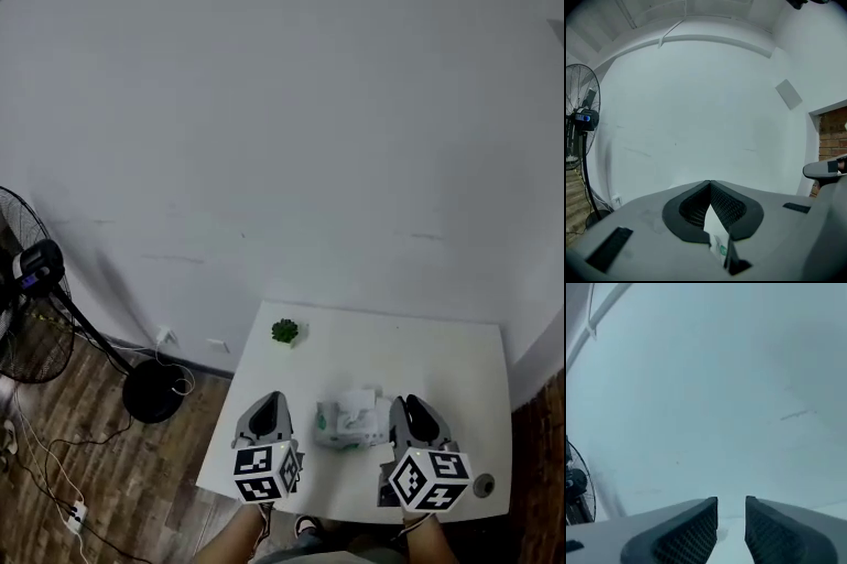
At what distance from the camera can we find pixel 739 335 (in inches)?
17.60

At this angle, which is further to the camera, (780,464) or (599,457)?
(599,457)

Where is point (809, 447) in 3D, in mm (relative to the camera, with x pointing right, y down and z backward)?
(280, 68, -371)

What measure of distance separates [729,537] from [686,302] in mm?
858

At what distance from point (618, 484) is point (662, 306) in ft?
3.30

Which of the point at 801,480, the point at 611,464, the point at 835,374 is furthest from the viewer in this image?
the point at 611,464

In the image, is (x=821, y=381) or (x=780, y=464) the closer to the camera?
(x=821, y=381)

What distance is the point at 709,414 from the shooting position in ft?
1.73

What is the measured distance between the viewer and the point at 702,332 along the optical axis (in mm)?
516

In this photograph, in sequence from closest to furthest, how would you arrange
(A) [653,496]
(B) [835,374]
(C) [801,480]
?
1. (B) [835,374]
2. (C) [801,480]
3. (A) [653,496]

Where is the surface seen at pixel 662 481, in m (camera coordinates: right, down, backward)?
(-0.198, 0.257, -0.683)

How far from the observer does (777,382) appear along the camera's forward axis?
404mm

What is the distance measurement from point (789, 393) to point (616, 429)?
0.88 metres

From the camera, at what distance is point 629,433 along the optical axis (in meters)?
0.78

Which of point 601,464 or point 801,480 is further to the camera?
point 601,464

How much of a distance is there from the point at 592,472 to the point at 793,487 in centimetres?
140.3

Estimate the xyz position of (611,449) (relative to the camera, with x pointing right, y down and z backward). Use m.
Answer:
(-0.582, 0.156, -0.904)

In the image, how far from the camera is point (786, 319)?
1.208 feet

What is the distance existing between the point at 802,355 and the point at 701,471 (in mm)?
504

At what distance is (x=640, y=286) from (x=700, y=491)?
1.09m

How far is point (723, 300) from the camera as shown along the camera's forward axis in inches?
18.26

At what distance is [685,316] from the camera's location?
21.60 inches

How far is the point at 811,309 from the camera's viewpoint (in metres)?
0.33
